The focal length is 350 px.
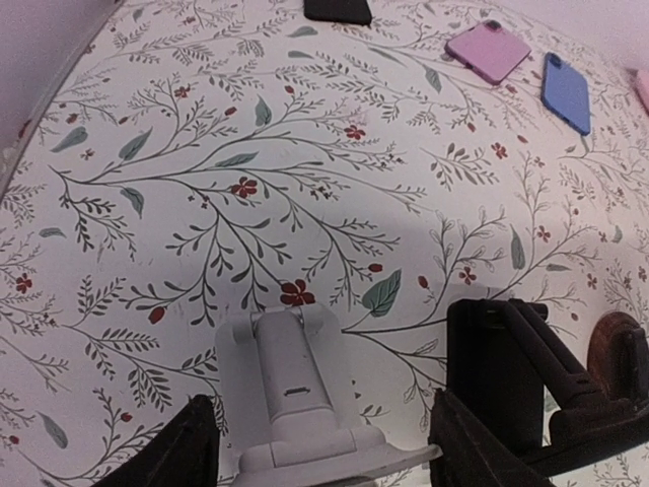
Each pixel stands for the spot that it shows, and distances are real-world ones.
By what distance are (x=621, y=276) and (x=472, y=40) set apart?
29.1cm

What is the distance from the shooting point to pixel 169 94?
23.9 cm

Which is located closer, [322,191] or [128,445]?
[128,445]

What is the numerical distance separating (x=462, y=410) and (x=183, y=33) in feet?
1.16

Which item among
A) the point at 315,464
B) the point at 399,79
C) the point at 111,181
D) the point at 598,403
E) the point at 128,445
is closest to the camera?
the point at 315,464

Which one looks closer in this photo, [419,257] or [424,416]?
[424,416]

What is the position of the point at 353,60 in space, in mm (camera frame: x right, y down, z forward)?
(29, -158, 279)

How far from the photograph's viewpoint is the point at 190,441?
0.233ft

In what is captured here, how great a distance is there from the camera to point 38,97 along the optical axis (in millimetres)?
273

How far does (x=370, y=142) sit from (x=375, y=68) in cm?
9.0

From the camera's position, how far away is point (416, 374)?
0.18 metres

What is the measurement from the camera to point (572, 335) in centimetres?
20.1

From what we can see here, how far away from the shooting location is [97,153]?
21.0 centimetres

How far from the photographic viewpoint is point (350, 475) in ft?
0.21

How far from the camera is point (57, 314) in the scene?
0.16m

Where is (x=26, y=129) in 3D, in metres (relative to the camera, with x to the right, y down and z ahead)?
(-0.262, -0.097, 0.220)

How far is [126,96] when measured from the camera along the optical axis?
233mm

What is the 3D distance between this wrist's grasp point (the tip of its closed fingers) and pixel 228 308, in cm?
10.2

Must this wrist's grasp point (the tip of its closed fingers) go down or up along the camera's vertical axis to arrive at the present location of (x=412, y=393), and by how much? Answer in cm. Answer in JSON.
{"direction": "down", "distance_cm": 3.4}

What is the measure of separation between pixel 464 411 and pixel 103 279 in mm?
194

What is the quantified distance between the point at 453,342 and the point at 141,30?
15.00 inches

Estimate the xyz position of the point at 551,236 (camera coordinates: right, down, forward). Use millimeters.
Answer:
(182, -1, 233)

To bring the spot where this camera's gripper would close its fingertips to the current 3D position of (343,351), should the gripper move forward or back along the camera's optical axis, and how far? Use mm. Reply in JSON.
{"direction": "forward", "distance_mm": 84}

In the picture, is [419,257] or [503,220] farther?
[503,220]

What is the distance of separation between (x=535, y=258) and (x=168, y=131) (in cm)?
28.3

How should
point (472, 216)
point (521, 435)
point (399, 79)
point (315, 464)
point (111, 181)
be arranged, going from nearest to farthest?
point (315, 464) → point (521, 435) → point (111, 181) → point (472, 216) → point (399, 79)

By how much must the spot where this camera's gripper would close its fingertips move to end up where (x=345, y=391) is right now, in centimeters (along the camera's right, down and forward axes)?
(1.2, 2.7, 7.2)
